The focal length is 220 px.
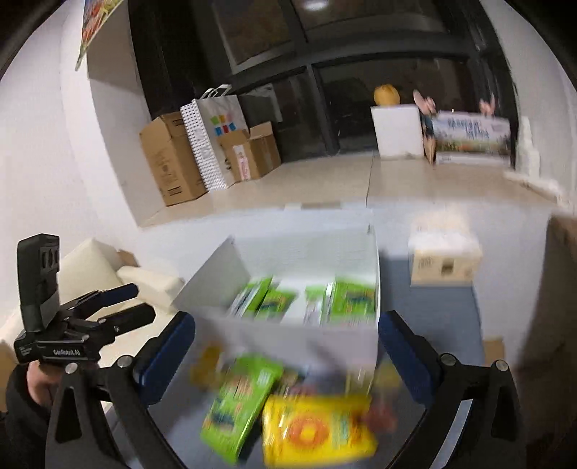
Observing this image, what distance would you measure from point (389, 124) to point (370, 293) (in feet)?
1.857

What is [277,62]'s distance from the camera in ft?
2.307

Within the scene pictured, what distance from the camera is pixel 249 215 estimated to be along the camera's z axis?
21.26 inches

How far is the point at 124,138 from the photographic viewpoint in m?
0.703

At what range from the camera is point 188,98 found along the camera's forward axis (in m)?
0.962

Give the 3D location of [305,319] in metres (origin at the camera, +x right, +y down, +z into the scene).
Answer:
(0.035, 0.115, 0.351)

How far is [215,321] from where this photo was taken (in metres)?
0.271

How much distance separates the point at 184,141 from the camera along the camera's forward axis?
764mm

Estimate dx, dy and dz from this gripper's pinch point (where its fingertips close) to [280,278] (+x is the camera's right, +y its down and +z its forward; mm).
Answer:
(-9, 25, 341)

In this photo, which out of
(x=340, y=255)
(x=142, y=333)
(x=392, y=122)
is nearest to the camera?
(x=340, y=255)

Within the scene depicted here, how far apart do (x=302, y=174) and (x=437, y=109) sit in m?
0.633

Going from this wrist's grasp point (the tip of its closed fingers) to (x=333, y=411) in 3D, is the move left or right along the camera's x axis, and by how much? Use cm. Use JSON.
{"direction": "right", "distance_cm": 5.4}

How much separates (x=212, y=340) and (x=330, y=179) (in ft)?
1.617

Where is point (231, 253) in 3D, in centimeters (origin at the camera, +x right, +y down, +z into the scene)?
(-11.0, 0.8, 45.5)

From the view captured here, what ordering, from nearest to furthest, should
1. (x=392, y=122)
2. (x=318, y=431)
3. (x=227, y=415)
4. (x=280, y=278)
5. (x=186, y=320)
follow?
(x=186, y=320) < (x=318, y=431) < (x=227, y=415) < (x=280, y=278) < (x=392, y=122)

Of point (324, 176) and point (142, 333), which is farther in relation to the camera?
point (142, 333)

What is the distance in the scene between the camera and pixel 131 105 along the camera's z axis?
0.687 metres

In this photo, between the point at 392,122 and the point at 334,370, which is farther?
the point at 392,122

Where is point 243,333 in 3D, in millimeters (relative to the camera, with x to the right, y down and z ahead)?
(-52, 108, 267)

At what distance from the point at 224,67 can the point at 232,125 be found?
460 mm

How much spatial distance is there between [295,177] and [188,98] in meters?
0.885

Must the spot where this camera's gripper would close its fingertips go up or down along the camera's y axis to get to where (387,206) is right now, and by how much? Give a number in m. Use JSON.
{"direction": "up", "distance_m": 0.119}

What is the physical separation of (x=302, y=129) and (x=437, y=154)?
600 mm

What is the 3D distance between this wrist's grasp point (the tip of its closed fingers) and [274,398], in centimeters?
16.9

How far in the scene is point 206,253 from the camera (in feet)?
2.310

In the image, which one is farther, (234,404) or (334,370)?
(334,370)

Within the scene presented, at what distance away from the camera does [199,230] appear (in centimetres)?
65.2
